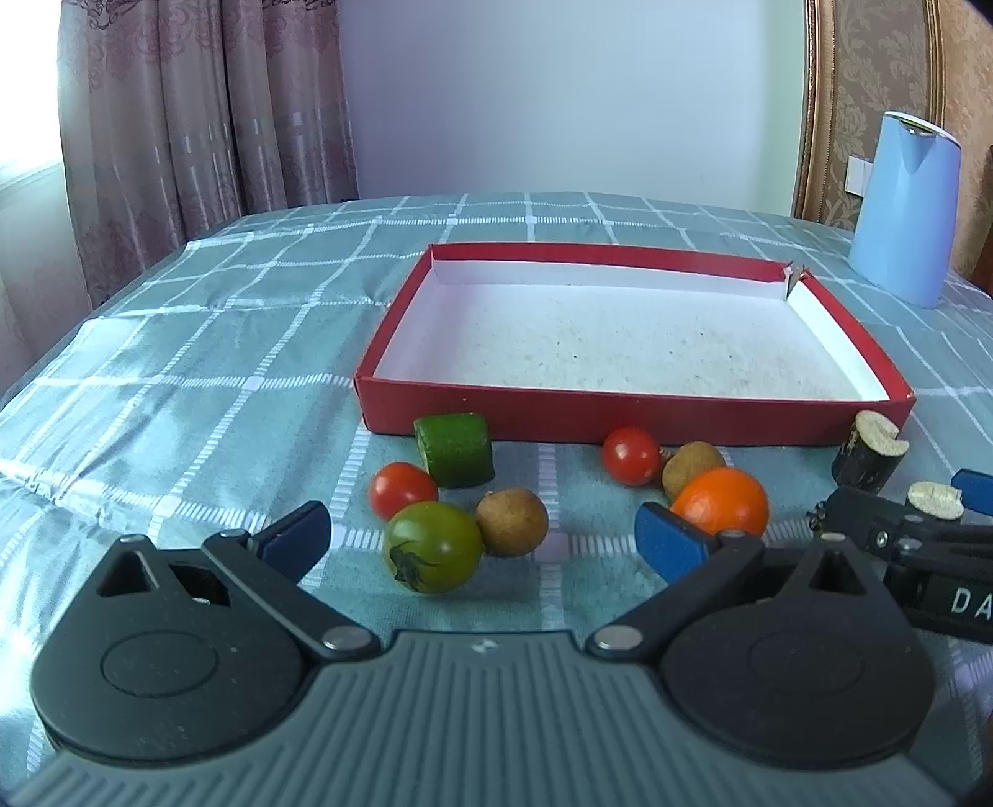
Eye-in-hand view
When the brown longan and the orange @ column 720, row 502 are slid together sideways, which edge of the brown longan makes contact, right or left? right
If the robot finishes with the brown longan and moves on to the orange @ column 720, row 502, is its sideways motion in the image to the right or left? right
